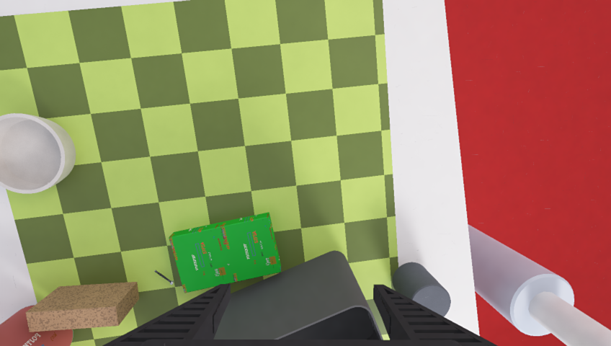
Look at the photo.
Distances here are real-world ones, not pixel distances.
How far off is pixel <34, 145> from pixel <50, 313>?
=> Roughly 18.1 cm.
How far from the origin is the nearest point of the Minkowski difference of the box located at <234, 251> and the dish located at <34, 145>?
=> Roughly 12.8 cm.
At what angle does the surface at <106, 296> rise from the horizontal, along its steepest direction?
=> Roughly 90 degrees.
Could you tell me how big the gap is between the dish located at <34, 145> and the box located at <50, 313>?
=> Roughly 12.0 cm.
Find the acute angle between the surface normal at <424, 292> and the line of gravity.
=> Roughly 1 degree.
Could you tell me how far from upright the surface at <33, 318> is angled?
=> Roughly 90 degrees.
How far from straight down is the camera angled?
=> Roughly 11 degrees.
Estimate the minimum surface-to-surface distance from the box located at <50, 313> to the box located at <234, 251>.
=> Roughly 5.8 cm.
